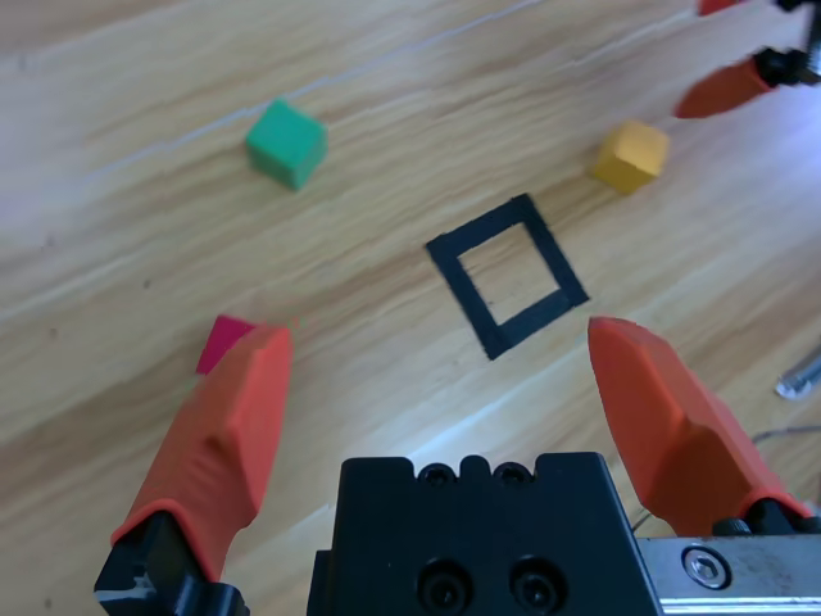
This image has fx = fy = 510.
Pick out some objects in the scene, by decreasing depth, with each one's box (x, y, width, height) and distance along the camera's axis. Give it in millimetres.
yellow cube: [591, 121, 79, 73], 396 mm
black square tape outline: [426, 195, 163, 166], 393 mm
green cube: [246, 99, 81, 91], 343 mm

